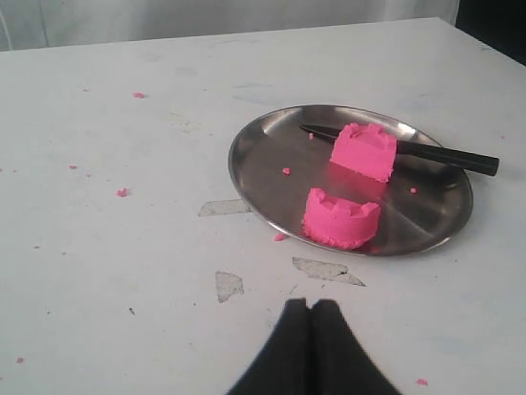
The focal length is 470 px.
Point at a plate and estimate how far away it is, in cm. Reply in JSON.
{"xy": [426, 201], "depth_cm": 49.4}
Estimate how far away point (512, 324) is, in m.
0.39
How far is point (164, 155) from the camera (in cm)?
49.4
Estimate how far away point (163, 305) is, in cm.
35.5
